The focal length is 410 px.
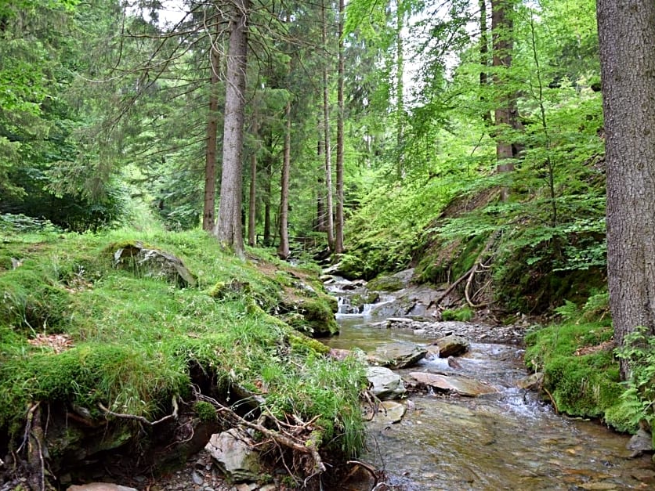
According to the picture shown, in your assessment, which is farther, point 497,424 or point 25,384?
point 497,424

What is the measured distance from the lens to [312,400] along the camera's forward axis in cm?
353

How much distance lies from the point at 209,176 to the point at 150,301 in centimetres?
848

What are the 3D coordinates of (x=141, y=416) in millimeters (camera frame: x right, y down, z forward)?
(-1357, 1246, 3031)

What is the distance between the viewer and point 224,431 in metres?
3.37

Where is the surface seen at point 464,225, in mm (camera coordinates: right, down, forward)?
(2748, -408, 8325)

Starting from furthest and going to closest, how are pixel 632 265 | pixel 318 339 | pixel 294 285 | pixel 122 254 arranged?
pixel 294 285 > pixel 318 339 > pixel 122 254 > pixel 632 265

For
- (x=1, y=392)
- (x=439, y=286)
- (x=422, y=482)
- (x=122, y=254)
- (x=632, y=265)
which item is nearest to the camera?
(x=1, y=392)

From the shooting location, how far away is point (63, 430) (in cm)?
280

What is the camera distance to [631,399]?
158 inches

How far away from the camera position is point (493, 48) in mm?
9174

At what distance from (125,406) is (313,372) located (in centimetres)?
164

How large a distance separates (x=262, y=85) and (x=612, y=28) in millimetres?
13206

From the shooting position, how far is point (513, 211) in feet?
28.3

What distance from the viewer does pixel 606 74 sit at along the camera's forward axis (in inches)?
179

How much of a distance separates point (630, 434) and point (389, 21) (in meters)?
13.1

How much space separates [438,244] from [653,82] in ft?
34.5

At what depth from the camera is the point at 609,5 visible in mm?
4492

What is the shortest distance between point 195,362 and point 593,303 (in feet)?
17.9

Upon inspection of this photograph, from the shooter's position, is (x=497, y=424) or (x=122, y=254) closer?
(x=497, y=424)

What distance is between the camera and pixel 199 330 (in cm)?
448

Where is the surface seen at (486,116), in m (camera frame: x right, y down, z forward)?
(3.41, -2.78, 8.90)

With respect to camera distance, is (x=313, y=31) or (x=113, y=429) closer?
(x=113, y=429)
